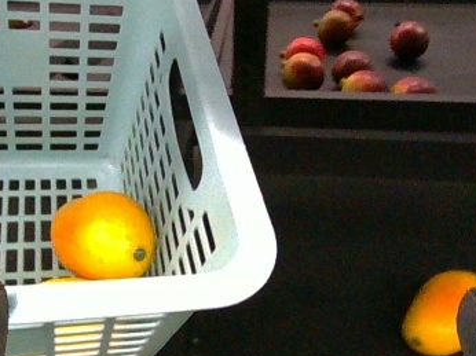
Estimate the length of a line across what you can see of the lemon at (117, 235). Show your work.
True span ≈ 7.2 cm
Opposite edges: (51, 235), (154, 235)
Span in the image = 154 - 51 = 103 px
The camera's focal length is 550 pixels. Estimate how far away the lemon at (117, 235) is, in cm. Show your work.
Depth = focal length × true span / span in the image = 550 × 7.2 / 103 = 38.4 cm
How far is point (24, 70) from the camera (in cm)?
44.6
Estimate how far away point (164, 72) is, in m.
0.39
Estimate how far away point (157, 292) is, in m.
0.22
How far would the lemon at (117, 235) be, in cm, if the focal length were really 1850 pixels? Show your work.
Depth = focal length × true span / span in the image = 1850 × 7.2 / 103 = 129.3 cm
